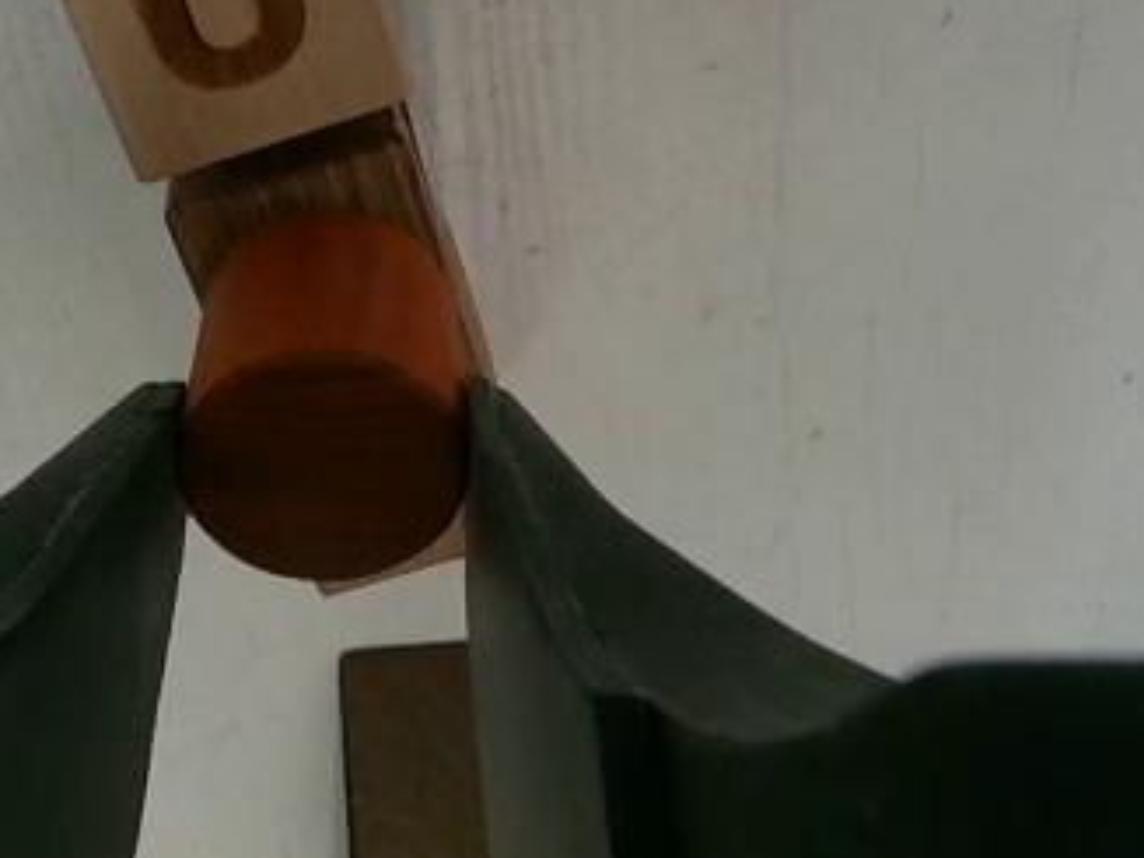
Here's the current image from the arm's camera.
Between the claim that the flat block at column 400, row 211 is further left than the lettered cube at column 215, row 22 and the claim that the lettered cube at column 215, row 22 is further left than the flat block at column 400, row 211, which is mistaken, the second claim or the first claim? the first claim
To tow the lettered cube at column 215, row 22 over to the flat block at column 400, row 211, which way should the robot drag it, right or left? right
After mirroring the image top-to-bottom, which would appear higher, the cylinder at column 323, row 393 or the flat block at column 400, row 211? the cylinder
